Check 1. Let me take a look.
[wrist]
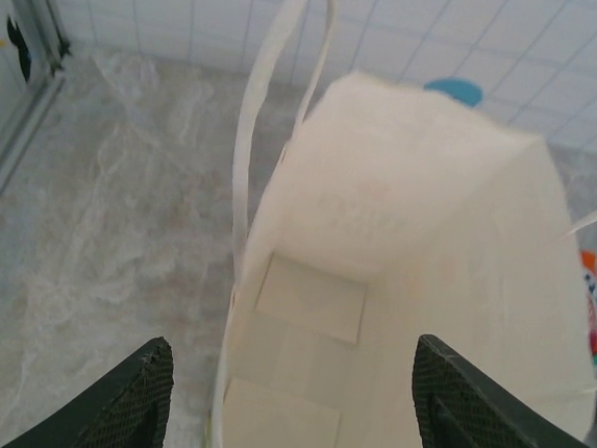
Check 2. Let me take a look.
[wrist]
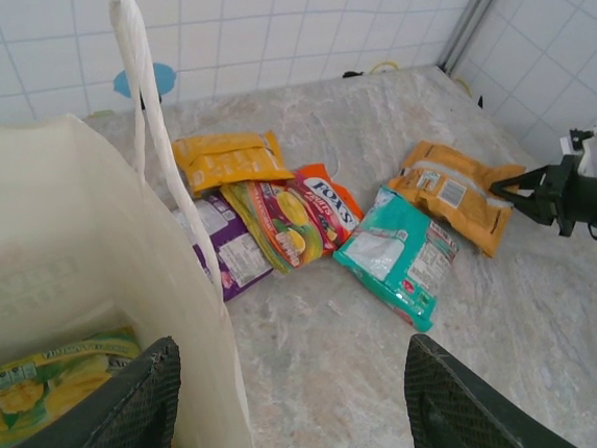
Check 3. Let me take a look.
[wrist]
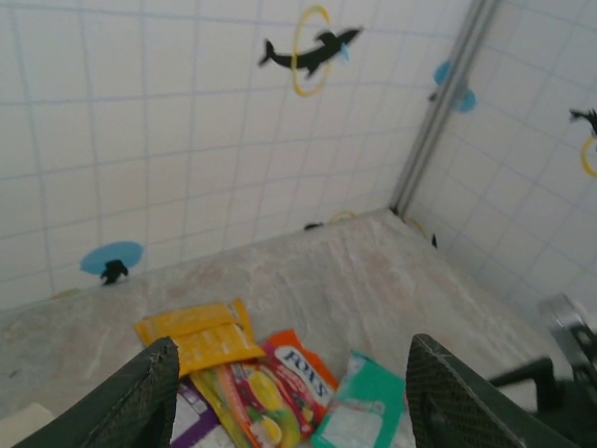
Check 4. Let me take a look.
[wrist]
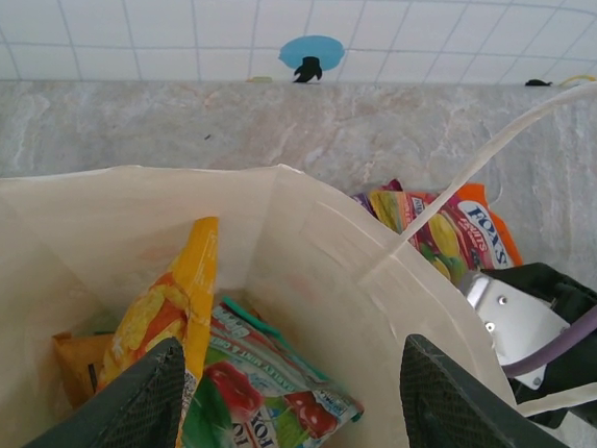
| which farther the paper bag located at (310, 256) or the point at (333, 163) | The point at (333, 163). |
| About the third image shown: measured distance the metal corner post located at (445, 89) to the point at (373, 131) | 17.2 cm. |
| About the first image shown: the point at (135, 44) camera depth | 56.2 cm. |
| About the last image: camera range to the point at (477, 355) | 16.0 cm. |
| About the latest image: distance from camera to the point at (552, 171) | 55.9 cm. |
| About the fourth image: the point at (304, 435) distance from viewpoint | 22.2 cm. |
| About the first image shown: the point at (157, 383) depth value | 8.5 cm. |
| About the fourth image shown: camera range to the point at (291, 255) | 22.7 cm. |
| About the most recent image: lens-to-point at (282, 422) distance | 22.4 cm. |
